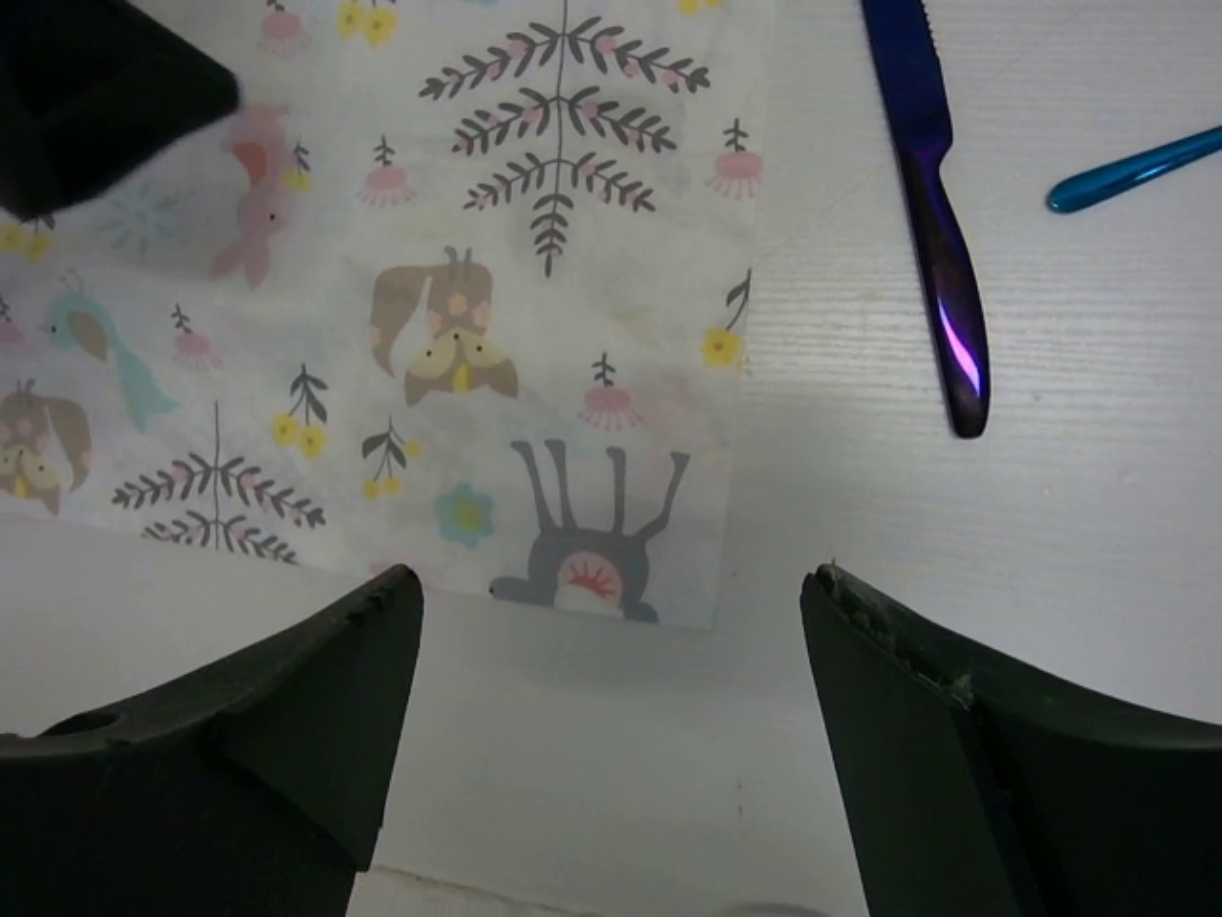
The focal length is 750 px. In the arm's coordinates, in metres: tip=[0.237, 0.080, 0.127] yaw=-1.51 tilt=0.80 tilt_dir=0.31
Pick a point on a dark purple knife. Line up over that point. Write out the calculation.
Dark purple knife: pixel (905, 65)
Spot straight below the gripper: (704, 499)
Error right in the picture ~ 0.070 m
Error up in the picture ~ 0.150 m
Picture right, in the arm's axes = (cos(yaw), sin(yaw)) = (cos(-1.51), sin(-1.51)) = (0.061, -0.998)
Picture up, in the arm's axes = (-sin(yaw), cos(yaw)) = (0.998, 0.061)
Move = error right * picture right + error up * picture up = 0.070 * (0.061, -0.998) + 0.150 * (0.998, 0.061) = (0.154, -0.061) m
Goal = tip + move = (0.237, 0.080) + (0.154, -0.061) = (0.391, 0.019) m
Length of the move = sqrt(0.154**2 + (-0.061)**2) = 0.166 m
Lined up to begin with (within 0.02 m)? 0.166 >= 0.02, so no
